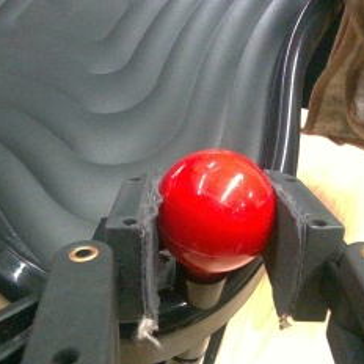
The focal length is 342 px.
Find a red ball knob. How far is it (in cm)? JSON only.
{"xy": [215, 210], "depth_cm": 8.5}
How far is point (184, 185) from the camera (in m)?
0.09
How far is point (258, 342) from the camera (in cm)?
21.1
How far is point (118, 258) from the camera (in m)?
0.08
